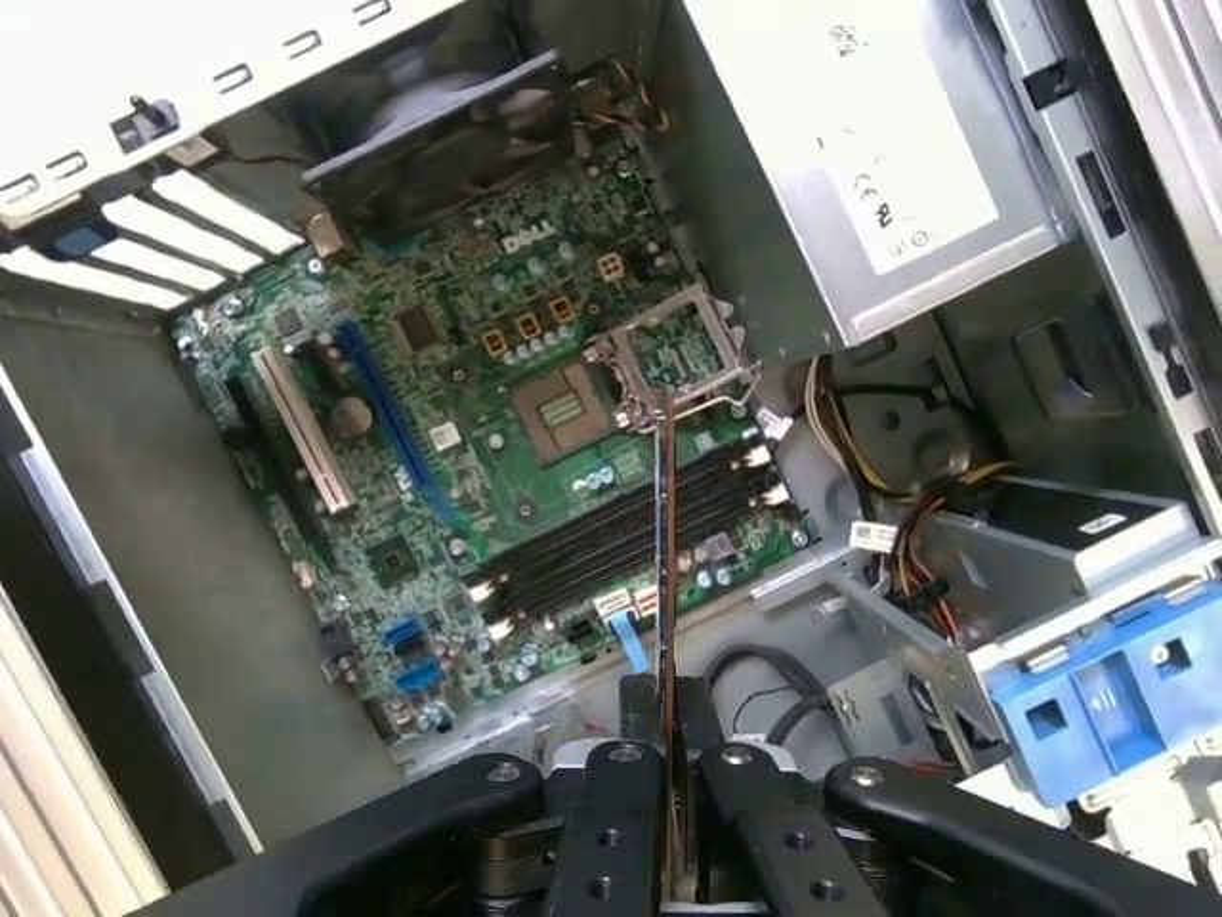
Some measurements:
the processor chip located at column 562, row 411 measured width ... 4 cm.
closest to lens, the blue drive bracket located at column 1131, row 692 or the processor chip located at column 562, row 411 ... The blue drive bracket.
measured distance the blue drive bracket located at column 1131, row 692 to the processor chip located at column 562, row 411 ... 26 cm.
